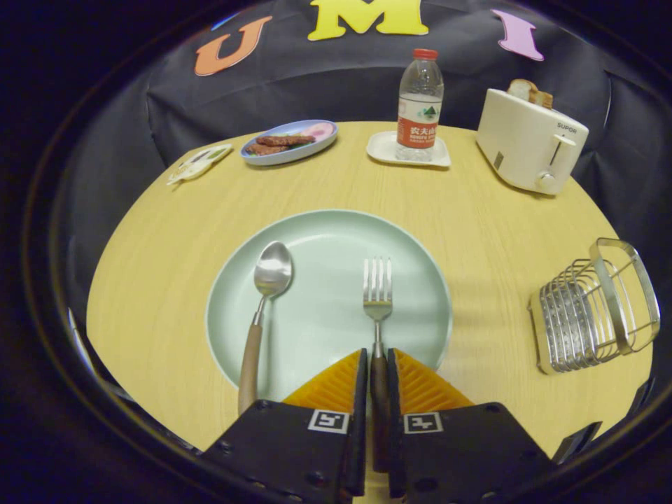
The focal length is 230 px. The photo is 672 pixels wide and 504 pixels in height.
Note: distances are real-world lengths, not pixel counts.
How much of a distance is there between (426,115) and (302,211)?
0.757 feet

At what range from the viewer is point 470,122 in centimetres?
47.0

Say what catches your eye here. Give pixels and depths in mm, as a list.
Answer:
- plate (409, 243): 196 mm
- fork (377, 301): 177 mm

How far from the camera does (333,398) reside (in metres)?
0.085

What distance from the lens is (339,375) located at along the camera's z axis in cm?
10.8

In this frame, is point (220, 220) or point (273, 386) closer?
point (273, 386)

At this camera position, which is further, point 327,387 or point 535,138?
point 535,138

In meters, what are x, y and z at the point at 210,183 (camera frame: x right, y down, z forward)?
(-0.270, -0.158, 0.393)

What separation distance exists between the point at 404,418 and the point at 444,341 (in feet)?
0.312

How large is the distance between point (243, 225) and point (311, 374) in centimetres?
22.4

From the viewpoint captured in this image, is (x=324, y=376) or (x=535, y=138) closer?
(x=324, y=376)

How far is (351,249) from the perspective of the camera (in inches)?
8.81

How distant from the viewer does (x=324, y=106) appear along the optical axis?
543mm

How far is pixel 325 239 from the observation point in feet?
0.772

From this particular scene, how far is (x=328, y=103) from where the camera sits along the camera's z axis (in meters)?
0.531

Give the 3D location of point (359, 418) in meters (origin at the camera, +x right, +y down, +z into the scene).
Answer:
(0.004, 0.078, 0.067)

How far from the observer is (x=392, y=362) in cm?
11.9

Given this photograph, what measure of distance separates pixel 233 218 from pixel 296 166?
0.158m
